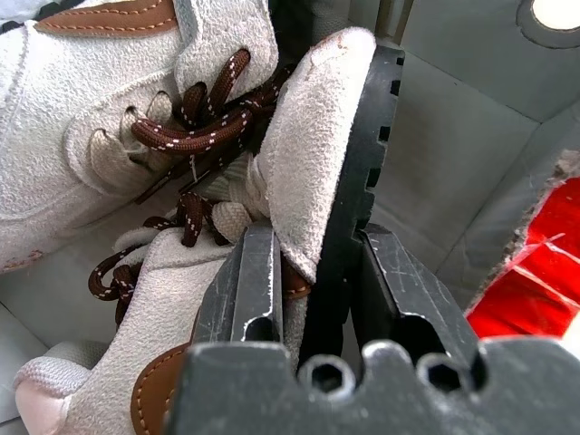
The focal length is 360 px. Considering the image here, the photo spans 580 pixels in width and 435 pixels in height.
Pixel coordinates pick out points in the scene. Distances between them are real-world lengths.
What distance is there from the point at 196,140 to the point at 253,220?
27 mm

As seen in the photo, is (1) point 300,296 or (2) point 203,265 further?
(2) point 203,265

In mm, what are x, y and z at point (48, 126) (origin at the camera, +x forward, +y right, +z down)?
(89, -59, -23)

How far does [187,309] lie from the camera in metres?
0.087

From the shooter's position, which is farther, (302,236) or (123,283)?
(123,283)

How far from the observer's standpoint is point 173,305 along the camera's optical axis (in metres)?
0.088

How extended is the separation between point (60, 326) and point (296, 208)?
120 mm

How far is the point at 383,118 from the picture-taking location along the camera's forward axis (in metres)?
0.083

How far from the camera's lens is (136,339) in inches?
3.44

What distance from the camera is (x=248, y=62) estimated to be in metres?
0.100

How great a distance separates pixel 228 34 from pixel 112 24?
30mm

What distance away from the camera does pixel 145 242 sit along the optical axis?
0.400 ft

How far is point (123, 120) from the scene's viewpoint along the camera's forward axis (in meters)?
0.096

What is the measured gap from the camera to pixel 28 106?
0.088 metres

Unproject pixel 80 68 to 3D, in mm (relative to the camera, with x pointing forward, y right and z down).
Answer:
(91, -52, -38)

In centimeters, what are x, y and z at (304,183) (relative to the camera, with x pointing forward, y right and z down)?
(7.8, 0.4, -0.7)

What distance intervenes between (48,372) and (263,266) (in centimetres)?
6.7

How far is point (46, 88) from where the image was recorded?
8.9 cm

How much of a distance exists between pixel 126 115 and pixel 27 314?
0.345ft

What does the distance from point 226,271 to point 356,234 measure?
0.031m
